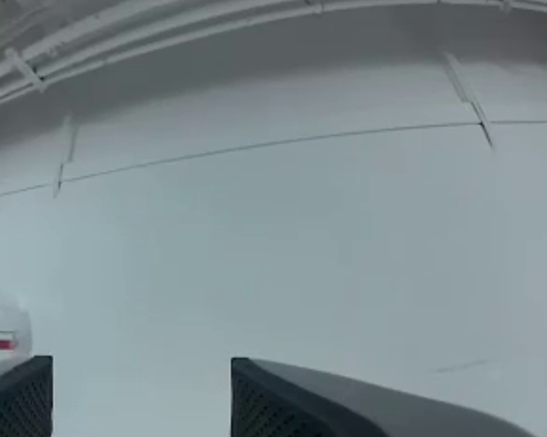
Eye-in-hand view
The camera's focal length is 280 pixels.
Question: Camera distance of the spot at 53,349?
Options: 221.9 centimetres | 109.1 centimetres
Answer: 109.1 centimetres

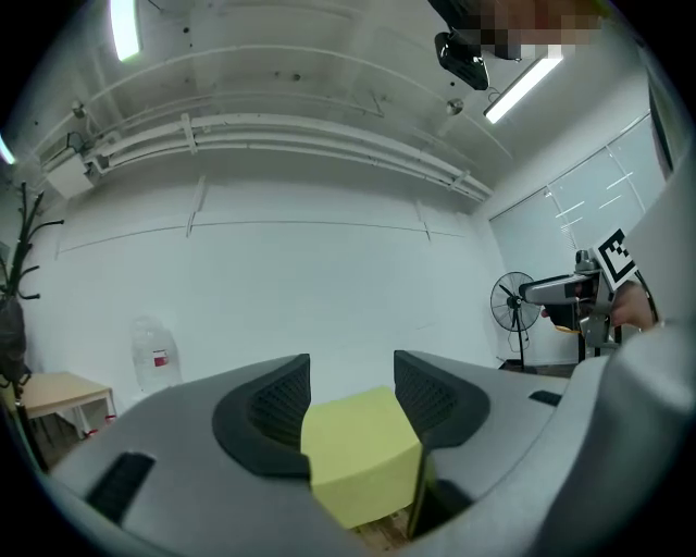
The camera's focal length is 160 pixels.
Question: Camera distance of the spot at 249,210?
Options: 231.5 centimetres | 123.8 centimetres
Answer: 123.8 centimetres

